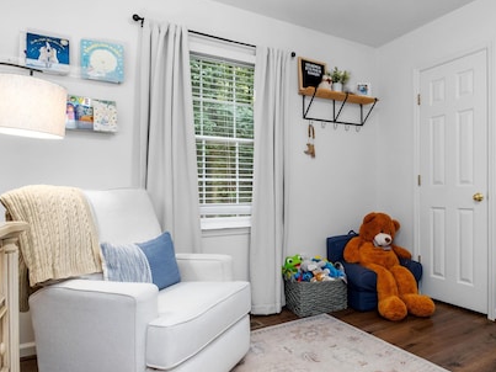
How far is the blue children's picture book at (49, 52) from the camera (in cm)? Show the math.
Endpoints: (21, 52), (70, 52)
True span: about 30.8 cm
Span in pixels = 70 - 21 = 49 px
Focal length: about 360 px
Distance from the camera = focal length * true span / span in pixels = 360 * 30.8 / 49 = 226.3 cm
